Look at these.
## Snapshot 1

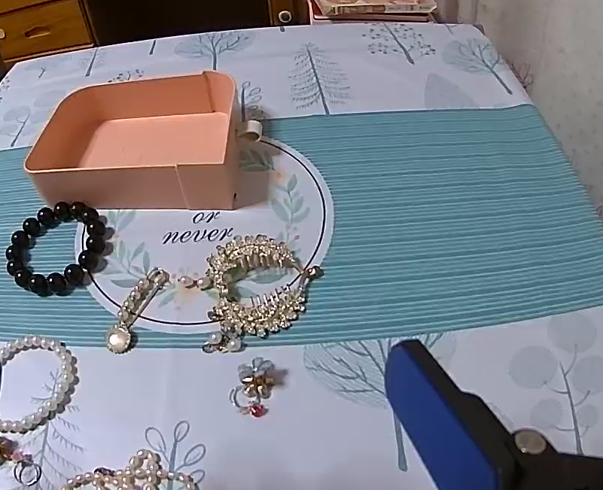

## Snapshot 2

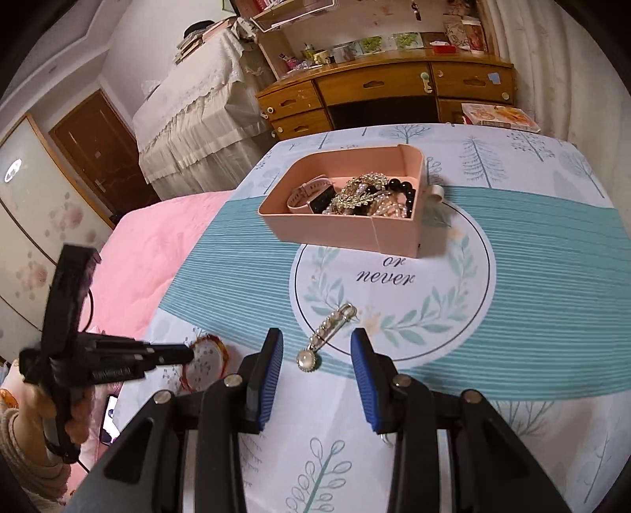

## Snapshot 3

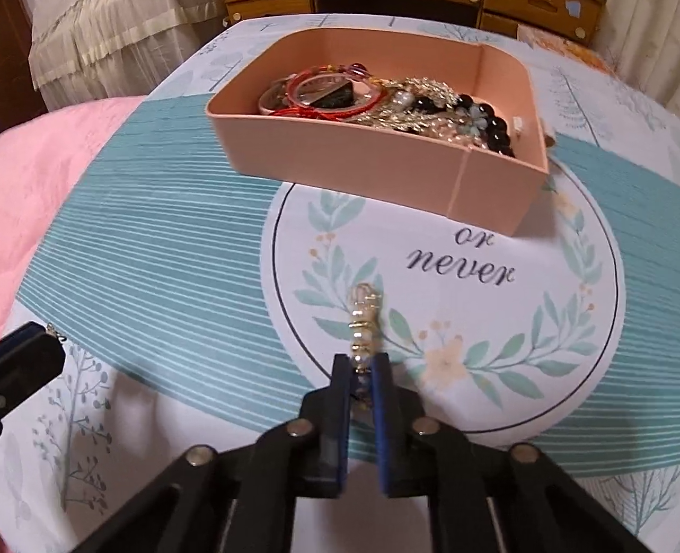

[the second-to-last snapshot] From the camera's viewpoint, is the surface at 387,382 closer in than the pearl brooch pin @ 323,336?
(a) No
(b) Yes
(b)
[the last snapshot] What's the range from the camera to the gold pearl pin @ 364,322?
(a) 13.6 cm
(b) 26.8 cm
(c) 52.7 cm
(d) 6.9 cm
(a)
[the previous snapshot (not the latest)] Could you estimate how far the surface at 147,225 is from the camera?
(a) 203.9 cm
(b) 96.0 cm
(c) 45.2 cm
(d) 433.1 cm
(b)
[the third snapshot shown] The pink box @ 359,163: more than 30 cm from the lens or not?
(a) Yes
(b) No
(b)
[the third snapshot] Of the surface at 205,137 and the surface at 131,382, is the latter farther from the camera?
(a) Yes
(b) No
(b)
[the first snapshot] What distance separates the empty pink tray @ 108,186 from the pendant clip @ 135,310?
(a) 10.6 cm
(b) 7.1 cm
(a)
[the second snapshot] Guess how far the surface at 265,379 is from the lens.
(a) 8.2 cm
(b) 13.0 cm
(a)
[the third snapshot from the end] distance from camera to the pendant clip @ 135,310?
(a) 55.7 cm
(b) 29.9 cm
(b)
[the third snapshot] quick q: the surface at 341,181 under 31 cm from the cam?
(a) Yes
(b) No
(a)
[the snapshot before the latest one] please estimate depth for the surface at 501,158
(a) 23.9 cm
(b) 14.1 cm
(a)
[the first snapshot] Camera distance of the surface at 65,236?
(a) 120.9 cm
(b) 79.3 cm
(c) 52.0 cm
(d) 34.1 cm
(d)
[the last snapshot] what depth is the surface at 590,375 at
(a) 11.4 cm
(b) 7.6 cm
(a)
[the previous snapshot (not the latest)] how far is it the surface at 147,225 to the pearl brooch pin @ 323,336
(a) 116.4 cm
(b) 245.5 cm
(a)
